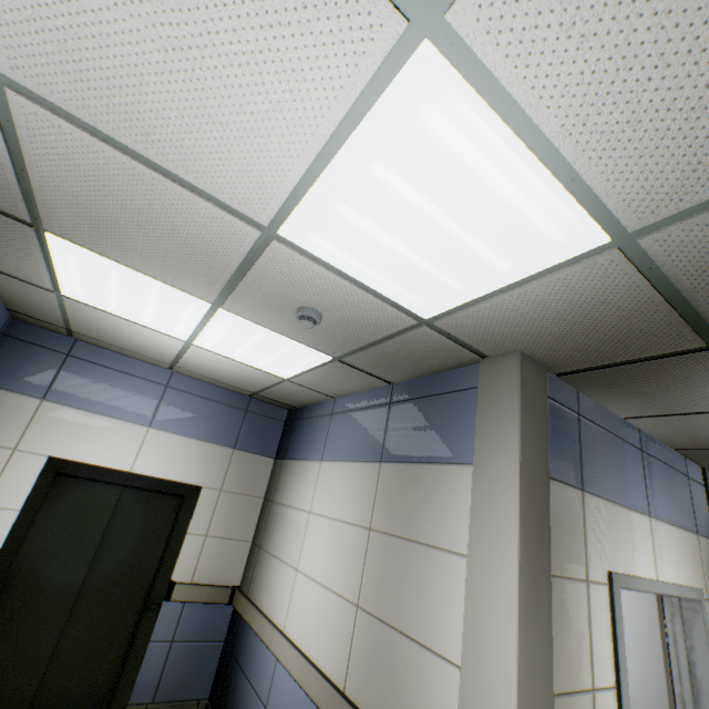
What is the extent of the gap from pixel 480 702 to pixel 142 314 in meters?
3.19

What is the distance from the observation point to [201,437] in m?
4.29

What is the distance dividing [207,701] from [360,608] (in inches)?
108

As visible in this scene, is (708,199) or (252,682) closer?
(708,199)

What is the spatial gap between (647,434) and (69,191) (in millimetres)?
4340

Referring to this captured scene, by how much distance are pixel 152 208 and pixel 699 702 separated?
192 inches

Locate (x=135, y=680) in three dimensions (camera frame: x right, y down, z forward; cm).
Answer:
(-213, 318, 345)

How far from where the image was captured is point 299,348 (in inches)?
111

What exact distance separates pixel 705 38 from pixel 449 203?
68 cm

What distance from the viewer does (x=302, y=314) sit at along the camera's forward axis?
2.18 metres

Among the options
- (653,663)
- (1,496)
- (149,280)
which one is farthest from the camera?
(1,496)

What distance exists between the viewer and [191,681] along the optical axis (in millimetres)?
3713

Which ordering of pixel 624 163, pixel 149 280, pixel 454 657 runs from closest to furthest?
pixel 624 163
pixel 454 657
pixel 149 280

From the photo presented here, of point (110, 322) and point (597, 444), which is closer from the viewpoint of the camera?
point (597, 444)

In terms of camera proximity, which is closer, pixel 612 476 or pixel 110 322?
pixel 612 476

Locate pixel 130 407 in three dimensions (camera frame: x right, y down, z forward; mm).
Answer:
(-2507, 588, 3961)

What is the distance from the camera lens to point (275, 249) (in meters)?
1.73

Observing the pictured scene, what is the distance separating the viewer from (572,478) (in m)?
2.22

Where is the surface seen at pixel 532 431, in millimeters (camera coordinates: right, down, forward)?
(1026, 444, 2045)

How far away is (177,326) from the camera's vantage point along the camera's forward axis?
9.52ft

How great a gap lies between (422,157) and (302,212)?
541mm

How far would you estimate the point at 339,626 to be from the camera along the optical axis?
2576 mm

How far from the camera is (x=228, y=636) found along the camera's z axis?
3912 mm
